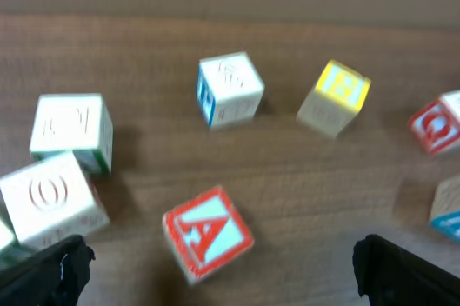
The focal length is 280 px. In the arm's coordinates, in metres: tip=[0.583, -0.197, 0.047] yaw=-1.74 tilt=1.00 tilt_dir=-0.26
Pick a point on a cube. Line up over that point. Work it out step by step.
Cube: at (207, 232)
Going straight down, the gripper lands at: (213, 264)
Gap right in the image ≈ -0.003 m
Gap up in the image ≈ 0.014 m
Image right, in the arm's axes = (cos(yaw), sin(yaw)) = (cos(-1.74), sin(-1.74)) = (-0.168, -0.986)
Image up, in the arm's axes = (-sin(yaw), cos(yaw)) = (0.986, -0.168)
Move = gap right * image right + gap up * image up = -0.003 * (-0.168, -0.986) + 0.014 * (0.986, -0.168) = (0.014, 0.001) m
New position = tip + move = (0.583, -0.197) + (0.014, 0.001) = (0.597, -0.196) m
Distance to move = sqrt(0.014^2 + 0.001^2) = 0.014 m
Lined up to begin with (within 0.02 m)? 0.014 < 0.02, so yes
